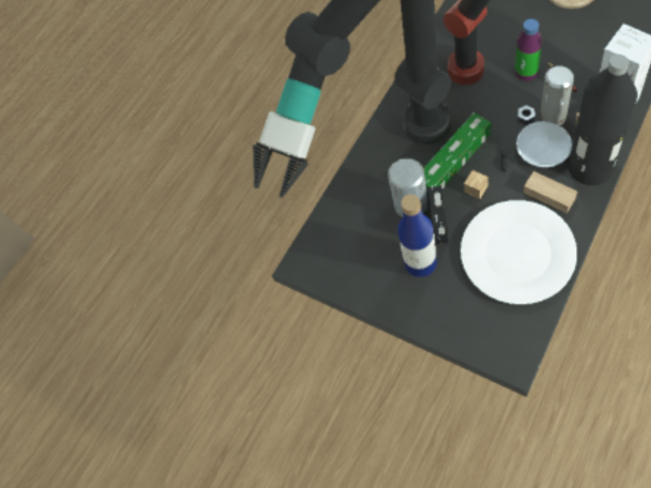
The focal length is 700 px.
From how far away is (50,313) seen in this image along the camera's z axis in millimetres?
2367

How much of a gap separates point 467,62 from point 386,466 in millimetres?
1135

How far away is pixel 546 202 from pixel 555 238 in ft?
0.269

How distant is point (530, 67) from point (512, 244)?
397 millimetres

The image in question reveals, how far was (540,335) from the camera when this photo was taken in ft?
3.914

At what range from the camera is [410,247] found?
1.179 meters

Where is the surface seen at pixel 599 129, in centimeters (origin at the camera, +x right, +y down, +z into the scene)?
(46.8, -19.7, 114.2)

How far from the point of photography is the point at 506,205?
130.2 centimetres

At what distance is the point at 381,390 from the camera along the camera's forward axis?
2.038m

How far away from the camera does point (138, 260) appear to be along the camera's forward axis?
94.24 inches

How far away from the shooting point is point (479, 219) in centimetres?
130.0

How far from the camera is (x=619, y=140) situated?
1.177m

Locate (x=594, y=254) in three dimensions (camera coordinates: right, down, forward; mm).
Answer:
(838, 36, 2089)
